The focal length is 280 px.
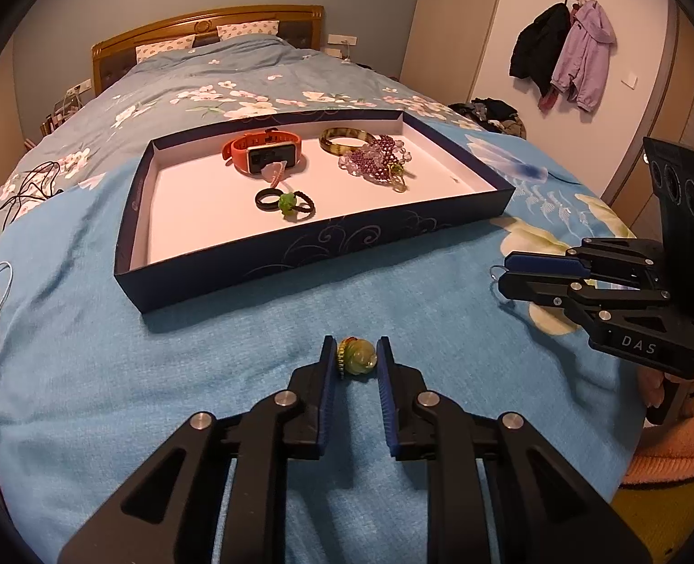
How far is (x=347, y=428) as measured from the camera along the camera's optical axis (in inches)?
4.19

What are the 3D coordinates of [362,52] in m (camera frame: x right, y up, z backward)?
(0.117, 1.991, -1.817)

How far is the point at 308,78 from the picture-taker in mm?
874

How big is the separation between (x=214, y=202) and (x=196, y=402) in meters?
0.14

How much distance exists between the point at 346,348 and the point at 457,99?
2.25 m

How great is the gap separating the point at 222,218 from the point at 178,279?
0.07 m

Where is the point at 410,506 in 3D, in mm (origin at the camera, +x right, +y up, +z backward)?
(25, -93, -85)

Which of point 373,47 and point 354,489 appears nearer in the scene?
point 354,489

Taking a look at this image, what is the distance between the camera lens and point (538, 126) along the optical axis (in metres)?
1.19

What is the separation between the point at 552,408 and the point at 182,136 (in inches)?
14.39

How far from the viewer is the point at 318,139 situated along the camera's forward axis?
263 mm

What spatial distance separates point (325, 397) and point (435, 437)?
3.7 centimetres

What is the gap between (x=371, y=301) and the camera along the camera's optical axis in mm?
150

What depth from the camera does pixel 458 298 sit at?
0.525ft

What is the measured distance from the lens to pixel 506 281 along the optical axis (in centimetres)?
14.7

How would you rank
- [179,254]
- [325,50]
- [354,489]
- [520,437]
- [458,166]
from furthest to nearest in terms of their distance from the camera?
1. [325,50]
2. [458,166]
3. [179,254]
4. [354,489]
5. [520,437]

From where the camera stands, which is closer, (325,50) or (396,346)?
(396,346)

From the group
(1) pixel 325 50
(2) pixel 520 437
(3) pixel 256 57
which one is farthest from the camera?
(1) pixel 325 50

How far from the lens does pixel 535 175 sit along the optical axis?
0.32 m

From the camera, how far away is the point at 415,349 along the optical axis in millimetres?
135

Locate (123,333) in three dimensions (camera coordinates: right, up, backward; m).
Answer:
(-0.121, -0.029, -0.112)

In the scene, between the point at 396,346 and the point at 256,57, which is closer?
the point at 396,346

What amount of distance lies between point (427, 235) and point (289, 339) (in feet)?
0.40
